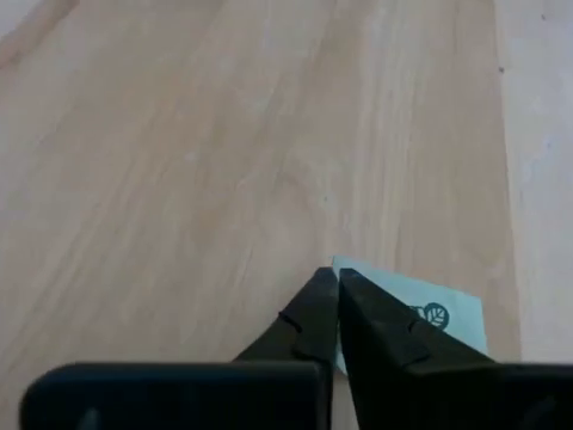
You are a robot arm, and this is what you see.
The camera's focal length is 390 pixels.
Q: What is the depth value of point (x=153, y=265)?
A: 0.107 meters
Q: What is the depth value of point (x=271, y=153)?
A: 0.136 meters
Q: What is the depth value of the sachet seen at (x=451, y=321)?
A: 0.116 meters
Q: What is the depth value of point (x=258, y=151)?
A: 0.136 meters
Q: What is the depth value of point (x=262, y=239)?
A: 0.119 meters
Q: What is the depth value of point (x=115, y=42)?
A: 0.144 meters
